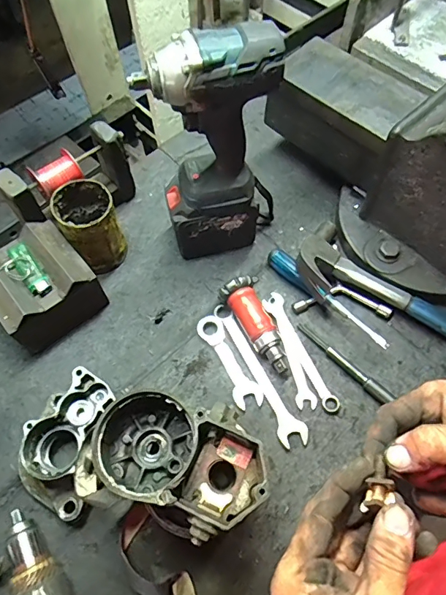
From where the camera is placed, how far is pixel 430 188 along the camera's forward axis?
50.2 centimetres

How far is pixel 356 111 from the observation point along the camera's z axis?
1.832 feet

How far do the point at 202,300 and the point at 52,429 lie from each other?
0.812 feet

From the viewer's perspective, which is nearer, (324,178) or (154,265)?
(154,265)

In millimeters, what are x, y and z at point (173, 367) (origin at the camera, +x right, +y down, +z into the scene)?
(-64, 90, 569)

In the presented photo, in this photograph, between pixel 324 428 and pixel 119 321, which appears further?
pixel 119 321

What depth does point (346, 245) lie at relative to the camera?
2.053 feet

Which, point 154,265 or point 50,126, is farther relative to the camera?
point 50,126

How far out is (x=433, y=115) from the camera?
499 millimetres

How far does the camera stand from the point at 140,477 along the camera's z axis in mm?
388

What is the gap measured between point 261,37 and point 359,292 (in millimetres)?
331

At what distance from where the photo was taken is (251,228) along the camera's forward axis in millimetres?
618

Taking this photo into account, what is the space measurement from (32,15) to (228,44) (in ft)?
2.46

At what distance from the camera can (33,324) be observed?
53.1cm

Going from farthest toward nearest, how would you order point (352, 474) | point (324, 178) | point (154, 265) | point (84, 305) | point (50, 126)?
point (50, 126) > point (324, 178) > point (154, 265) > point (84, 305) > point (352, 474)

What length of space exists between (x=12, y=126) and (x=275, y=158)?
1.02m

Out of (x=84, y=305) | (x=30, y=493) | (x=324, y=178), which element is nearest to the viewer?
(x=30, y=493)

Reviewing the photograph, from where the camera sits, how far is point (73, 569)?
0.48 metres

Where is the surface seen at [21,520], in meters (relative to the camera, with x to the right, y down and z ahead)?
(-0.218, 0.241, 0.476)

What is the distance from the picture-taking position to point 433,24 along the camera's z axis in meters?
0.83

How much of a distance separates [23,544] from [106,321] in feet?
0.88

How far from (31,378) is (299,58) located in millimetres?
566

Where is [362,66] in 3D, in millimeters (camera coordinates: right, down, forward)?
(190, -315, 599)
